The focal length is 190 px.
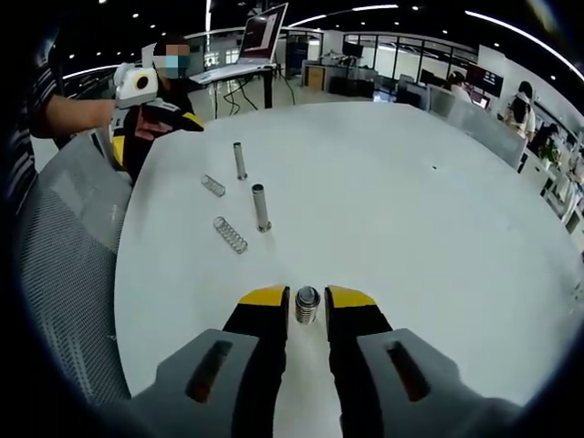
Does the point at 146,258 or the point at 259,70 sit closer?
the point at 146,258

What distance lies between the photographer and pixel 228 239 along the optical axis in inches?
8.15

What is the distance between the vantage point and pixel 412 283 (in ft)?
0.552

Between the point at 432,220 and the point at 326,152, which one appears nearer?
the point at 432,220

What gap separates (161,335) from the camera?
11.5 cm

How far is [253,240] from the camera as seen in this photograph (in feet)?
0.688

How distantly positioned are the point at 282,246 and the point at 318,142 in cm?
29.4

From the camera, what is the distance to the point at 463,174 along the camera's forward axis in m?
0.376

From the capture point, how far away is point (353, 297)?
9.2cm

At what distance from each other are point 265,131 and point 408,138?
426mm

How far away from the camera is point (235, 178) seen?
0.302m

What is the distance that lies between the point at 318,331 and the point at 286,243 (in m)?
0.101

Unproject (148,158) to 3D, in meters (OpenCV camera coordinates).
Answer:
(-0.403, -0.138, 0.382)

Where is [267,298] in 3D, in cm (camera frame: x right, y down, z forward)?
(-1.7, 4.5, 9.0)

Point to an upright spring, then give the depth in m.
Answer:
(307,306), 0.113 m

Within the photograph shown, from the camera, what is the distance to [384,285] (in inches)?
6.67

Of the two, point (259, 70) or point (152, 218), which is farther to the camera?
point (259, 70)

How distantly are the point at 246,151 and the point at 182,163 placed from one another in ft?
0.474
